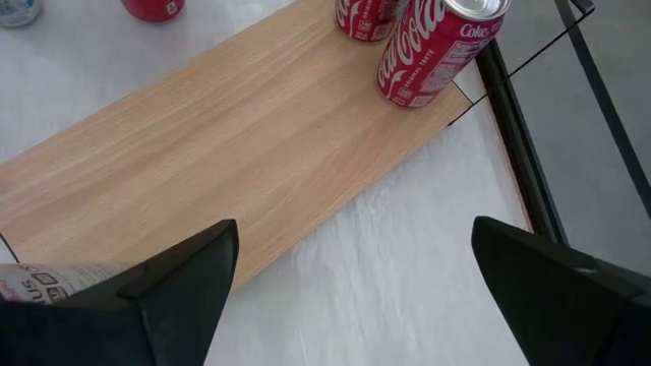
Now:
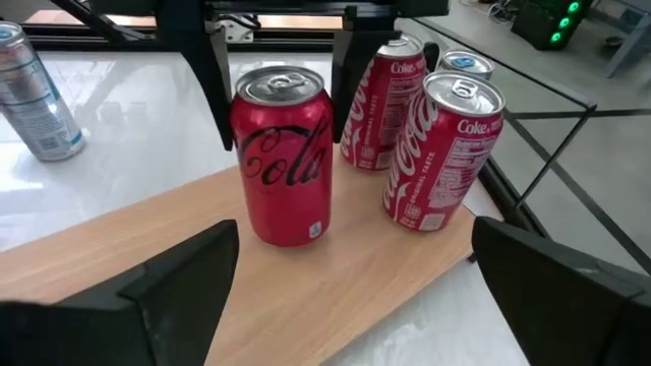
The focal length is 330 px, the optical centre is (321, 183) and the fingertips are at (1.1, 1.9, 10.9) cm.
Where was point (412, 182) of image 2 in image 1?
[408, 71]
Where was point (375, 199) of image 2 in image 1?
[370, 76]
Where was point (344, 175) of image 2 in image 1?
[340, 47]
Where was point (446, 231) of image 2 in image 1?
[430, 105]
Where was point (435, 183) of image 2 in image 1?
[430, 74]
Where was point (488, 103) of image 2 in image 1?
[495, 0]
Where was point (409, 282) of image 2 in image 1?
[398, 151]
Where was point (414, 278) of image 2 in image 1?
[402, 147]
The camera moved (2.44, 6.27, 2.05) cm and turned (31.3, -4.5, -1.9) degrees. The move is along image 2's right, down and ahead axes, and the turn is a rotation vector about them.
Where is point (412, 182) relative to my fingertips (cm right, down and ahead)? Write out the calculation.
In image 1: (408, 71)
Lens distortion: small
Corrected for the turn = (408, 71) rotated by (-31.3, 4.5, 1.9) degrees = (435, 260)
Shift in y = 260 - 182 = 78 px
Pixels from centre = 260 - 183 = 77 px
Depth = (focal length × move down - pixels from centre × move ahead) / shift = (330 × 6.27 - 77 × 2.05) / 78 = (2069.1 - 157.85) / 78 = 1911.25 / 78 = 24.5 cm
Right of the camera = (x - centre x) × depth / focal length = (412 - 321) × 24.5 / 330 = 6.8 cm
Down from the camera = (y - centre y) × depth / focal length = (182 - 183) × 24.5 / 330 = -0.1 cm
Offset = (right, down, depth) - fingertips = (6.8, -0.1, 24.5) - (1.1, 1.9, 10.9) = (5.7, -2.0, 13.6) cm
Would closing now pinch that exact spot? no
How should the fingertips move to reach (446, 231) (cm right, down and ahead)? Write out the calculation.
In image 1: (430, 105)
Lens distortion: small
Corrected for the turn = (430, 105) rotated by (-31.3, 4.5, 1.9) degrees = (463, 295)
Shift in y = 295 - 231 = 64 px
Pixels from centre = 295 - 183 = 112 px
Depth = (focal length × move down - pixels from centre × move ahead) / shift = (330 × 6.27 - 112 × 2.05) / 64 = (2069.1 - 229.6) / 64 = 1839.5 / 64 = 28.7 cm
Right of the camera = (x - centre x) × depth / focal length = (446 - 321) × 28.7 / 330 = 10.9 cm
Down from the camera = (y - centre y) × depth / focal length = (231 - 183) × 28.7 / 330 = 4.2 cm
Offset = (right, down, depth) - fingertips = (10.9, 4.2, 28.7) - (1.1, 1.9, 10.9) = (9.8, 2.3, 17.8) cm
Would closing now pinch that exact spot? no
